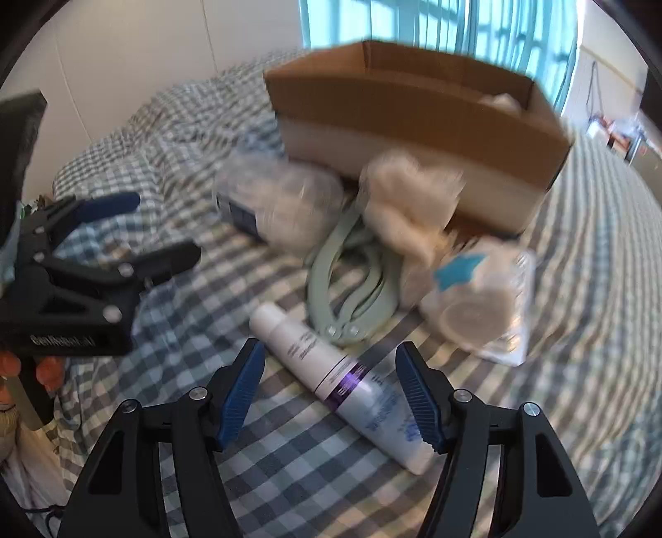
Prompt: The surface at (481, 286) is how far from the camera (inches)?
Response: 4.1 inches.

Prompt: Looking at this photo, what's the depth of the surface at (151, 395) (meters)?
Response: 0.121 meters.

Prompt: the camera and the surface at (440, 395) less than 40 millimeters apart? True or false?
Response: False.

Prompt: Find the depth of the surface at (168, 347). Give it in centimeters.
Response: 13.7 centimeters.

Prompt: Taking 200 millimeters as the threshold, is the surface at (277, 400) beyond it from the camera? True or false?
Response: False.

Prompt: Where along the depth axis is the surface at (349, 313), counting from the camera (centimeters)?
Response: 14.2 centimeters.

